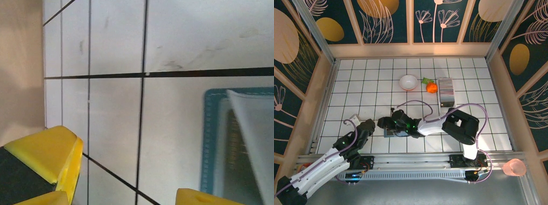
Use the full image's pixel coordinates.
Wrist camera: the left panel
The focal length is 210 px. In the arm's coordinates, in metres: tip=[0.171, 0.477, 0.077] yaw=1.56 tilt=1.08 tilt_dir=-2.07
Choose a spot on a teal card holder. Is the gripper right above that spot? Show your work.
Teal card holder: pixel (209, 147)
Spot straight below the gripper: (211, 177)
Offset right in the picture ≈ -0.001 m
Offset up in the picture ≈ 0.018 m
Picture right, in the arm's axes = (cos(yaw), sin(yaw)) = (cos(1.56), sin(1.56)) = (0.011, 1.000)
Picture up, in the arm's axes = (-sin(yaw), cos(yaw)) = (-1.000, 0.011)
Move = offset right · picture right + offset up · picture up = -0.001 · (0.011, 1.000) + 0.018 · (-1.000, 0.011) = (-0.018, -0.001) m
Target = tip + move = (0.171, 0.477) + (-0.018, -0.001) = (0.153, 0.476) m
Distance to move = √((-0.018)² + (-0.001)²) = 0.018 m
Lined up (within 0.02 m)? 0.018 < 0.02, so yes
